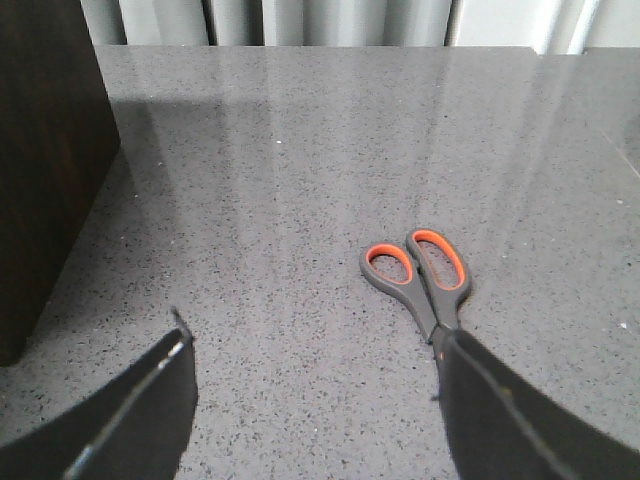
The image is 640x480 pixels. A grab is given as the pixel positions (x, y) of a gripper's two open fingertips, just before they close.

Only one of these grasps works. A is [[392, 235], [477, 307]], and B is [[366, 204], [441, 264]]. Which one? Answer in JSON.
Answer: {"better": "A", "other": "slips"}

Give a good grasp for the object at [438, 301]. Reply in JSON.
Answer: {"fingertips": [[379, 303], [468, 257]]}

